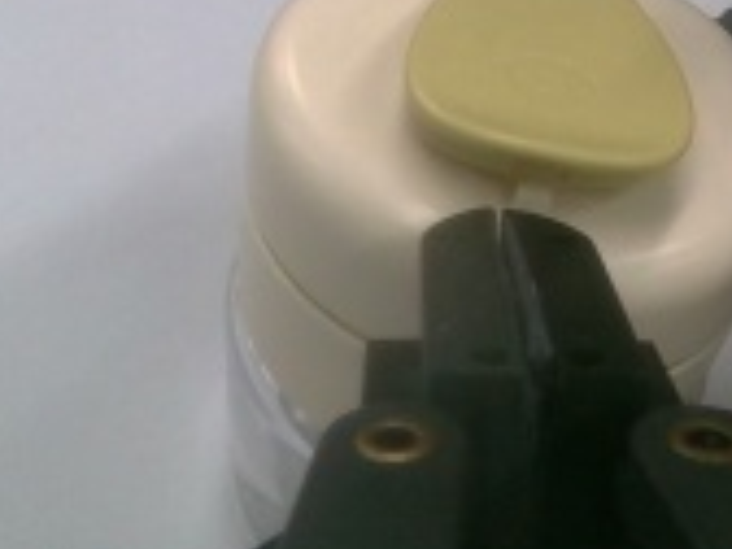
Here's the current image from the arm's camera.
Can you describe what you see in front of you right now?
My dark gripper fingers are closed together in front of a container with a glossy cream top, a yellowish-green piece on it and a clear lower part. It is standing on a plain, pale surface, and the picture is a little blurry.
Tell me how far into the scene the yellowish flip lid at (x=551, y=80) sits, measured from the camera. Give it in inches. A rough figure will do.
4 inches
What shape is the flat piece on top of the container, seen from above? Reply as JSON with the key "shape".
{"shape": "rounded triangle"}
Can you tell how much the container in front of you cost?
No, I can't tell its price from this image.
